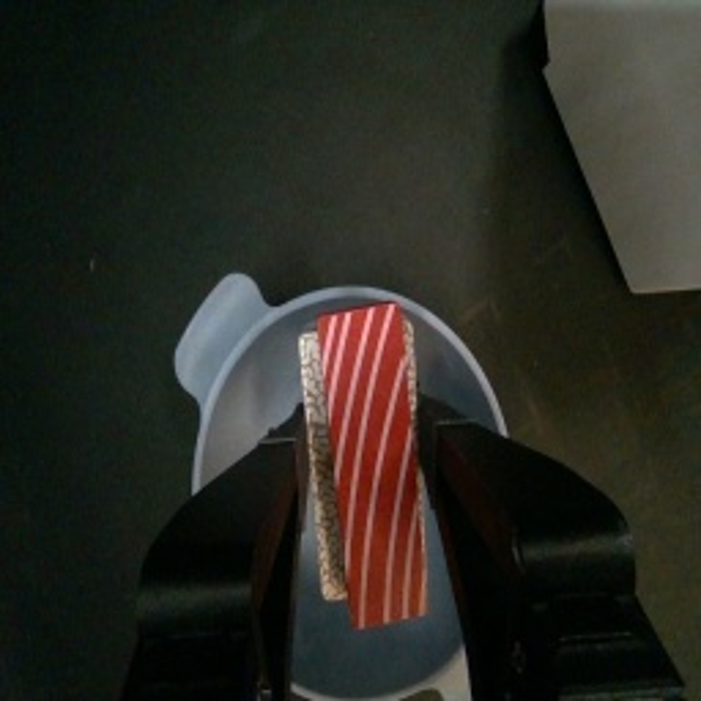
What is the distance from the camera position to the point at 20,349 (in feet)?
0.670

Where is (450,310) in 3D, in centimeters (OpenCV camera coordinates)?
(4.5, -1.5, 19.5)

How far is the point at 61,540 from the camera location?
20.9cm

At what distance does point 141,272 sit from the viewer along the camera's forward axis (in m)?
0.200

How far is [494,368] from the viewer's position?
7.69 inches

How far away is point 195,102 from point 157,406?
0.352 feet

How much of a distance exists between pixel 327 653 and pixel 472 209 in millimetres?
153

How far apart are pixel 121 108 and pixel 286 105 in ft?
0.251

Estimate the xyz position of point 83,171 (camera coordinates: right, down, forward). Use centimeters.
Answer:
(-12.5, -6.4, 19.8)

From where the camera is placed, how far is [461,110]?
190mm

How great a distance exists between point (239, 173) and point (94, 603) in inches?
6.81

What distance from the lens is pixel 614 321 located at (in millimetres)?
192

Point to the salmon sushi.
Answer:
(362, 466)

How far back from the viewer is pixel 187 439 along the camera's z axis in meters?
0.204

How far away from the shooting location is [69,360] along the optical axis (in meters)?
0.204

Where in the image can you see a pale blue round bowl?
[234, 343]
